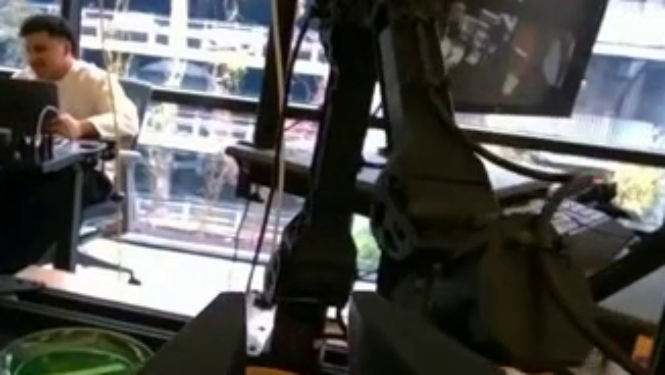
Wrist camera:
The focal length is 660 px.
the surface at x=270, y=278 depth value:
70.4 centimeters
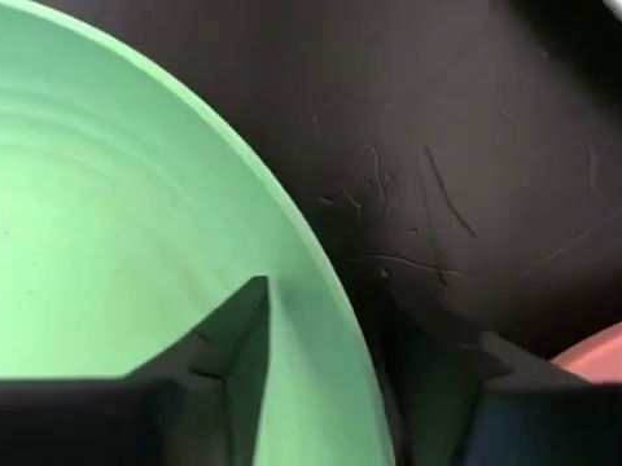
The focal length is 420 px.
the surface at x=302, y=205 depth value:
12.4 centimeters
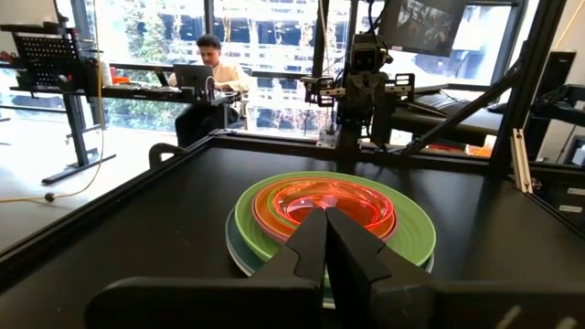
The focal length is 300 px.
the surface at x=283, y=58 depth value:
328.2 centimeters
